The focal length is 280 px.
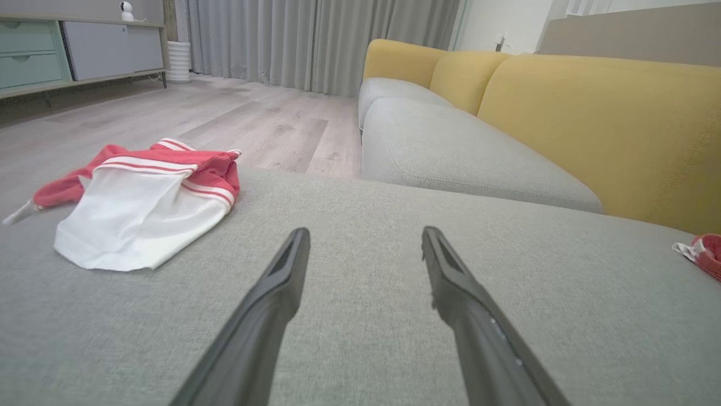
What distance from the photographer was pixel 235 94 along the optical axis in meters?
2.739

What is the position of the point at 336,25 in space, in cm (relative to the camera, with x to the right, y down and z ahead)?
(-27.6, -202.8, 328.1)

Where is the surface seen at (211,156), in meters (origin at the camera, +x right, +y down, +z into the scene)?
(-0.158, -0.049, 0.304)

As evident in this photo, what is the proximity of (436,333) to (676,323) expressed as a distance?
0.249 meters

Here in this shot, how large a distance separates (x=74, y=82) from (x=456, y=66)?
2413 millimetres

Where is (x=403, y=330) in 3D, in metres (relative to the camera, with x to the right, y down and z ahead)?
(0.032, 0.094, 0.204)

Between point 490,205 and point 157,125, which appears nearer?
point 490,205

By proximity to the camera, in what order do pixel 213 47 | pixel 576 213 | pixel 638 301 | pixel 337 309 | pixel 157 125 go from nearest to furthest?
pixel 337 309, pixel 638 301, pixel 576 213, pixel 157 125, pixel 213 47

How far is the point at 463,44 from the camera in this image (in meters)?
2.865

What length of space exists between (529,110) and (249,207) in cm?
118.9

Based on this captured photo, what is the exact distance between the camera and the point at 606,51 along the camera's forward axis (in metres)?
1.150

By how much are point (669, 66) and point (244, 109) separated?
236.6 centimetres

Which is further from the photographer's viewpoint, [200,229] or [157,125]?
[157,125]

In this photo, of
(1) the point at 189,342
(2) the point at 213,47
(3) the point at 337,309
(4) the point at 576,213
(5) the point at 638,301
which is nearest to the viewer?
(1) the point at 189,342

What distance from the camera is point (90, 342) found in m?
0.169

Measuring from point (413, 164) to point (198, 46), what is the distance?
3.809 metres

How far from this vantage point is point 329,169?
4.742 feet

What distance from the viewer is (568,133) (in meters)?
0.887

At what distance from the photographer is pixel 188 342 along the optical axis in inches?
6.99

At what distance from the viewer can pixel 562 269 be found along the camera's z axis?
29.0 cm

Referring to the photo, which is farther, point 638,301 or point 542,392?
point 638,301

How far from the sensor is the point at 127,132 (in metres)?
1.482

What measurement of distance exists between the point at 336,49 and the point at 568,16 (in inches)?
100.02
